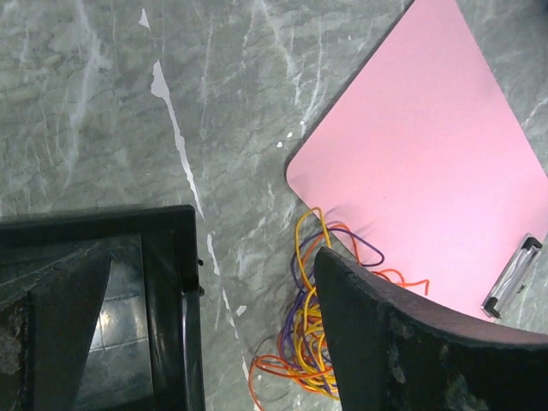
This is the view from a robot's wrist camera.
> Which half of the picture (right or left) would you mask so that the part of the pink clipboard at pixel (x=416, y=167) disappears?
a) left b) right
b
> After turning this image 90 degrees to the right, is the pink clipboard at pixel (x=416, y=167) in the bottom or top half?
a) bottom b) top
a
